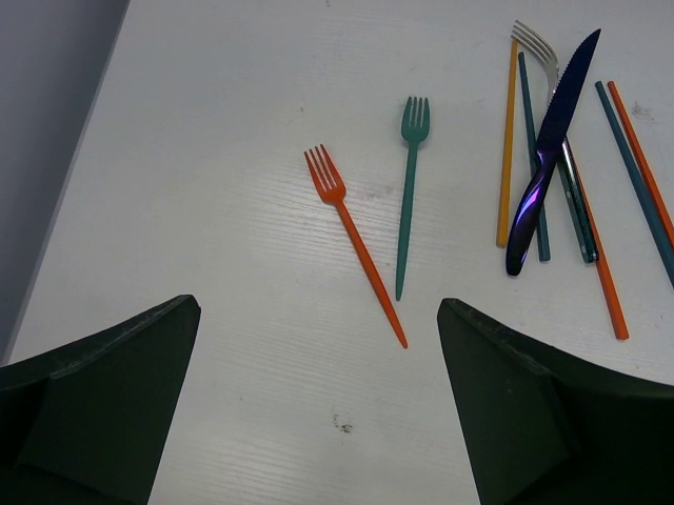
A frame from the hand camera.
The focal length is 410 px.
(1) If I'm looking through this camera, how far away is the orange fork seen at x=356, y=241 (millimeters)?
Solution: 330 millimeters
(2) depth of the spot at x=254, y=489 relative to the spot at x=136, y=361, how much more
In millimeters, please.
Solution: 197 millimeters
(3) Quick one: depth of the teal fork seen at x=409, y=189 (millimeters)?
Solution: 337 millimeters
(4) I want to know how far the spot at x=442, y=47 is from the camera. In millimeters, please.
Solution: 364 millimeters
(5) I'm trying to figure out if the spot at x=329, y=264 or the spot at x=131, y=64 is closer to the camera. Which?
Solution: the spot at x=329, y=264
